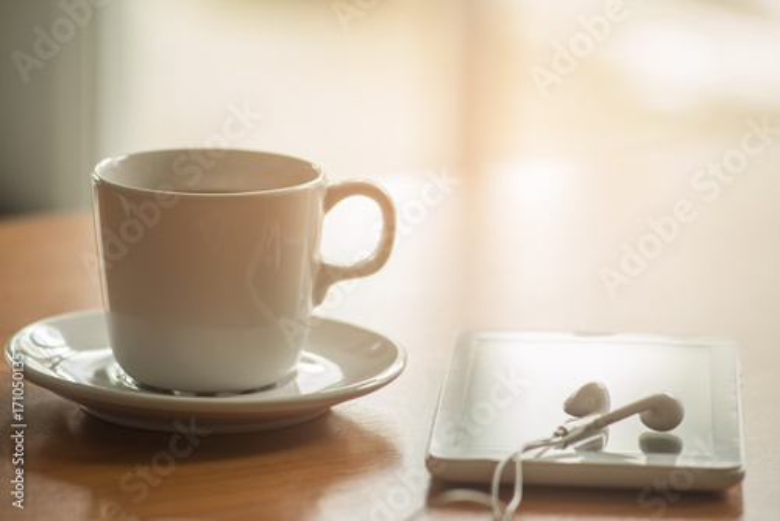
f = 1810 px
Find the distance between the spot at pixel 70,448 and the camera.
627 mm
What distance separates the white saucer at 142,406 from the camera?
623 mm
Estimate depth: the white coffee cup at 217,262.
634 mm
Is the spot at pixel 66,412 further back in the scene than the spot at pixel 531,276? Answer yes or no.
No
